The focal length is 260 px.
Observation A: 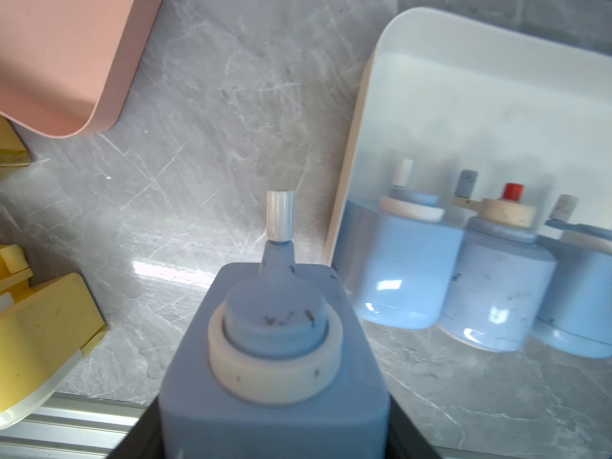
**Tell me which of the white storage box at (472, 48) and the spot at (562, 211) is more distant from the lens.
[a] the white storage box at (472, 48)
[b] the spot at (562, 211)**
b

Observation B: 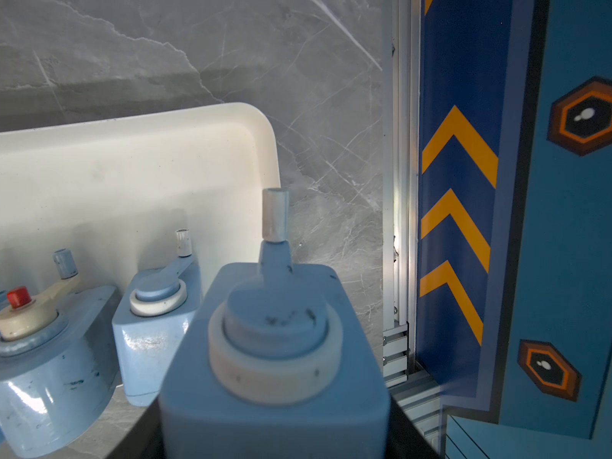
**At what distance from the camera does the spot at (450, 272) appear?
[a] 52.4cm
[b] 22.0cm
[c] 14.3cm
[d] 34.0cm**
d

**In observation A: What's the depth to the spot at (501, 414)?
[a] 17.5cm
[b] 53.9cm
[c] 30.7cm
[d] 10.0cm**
c

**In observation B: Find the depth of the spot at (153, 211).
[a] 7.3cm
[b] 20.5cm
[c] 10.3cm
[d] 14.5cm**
b

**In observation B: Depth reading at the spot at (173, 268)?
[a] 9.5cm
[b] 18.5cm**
b

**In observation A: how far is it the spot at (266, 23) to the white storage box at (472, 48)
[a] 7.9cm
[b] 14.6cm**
b

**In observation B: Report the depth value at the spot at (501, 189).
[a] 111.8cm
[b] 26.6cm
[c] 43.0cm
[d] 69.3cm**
b

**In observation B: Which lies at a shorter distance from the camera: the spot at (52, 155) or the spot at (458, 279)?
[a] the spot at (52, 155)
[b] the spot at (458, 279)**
a

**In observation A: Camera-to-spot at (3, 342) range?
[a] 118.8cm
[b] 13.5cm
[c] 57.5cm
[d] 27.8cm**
b

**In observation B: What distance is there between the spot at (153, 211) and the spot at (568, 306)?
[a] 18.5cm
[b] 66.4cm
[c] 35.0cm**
c

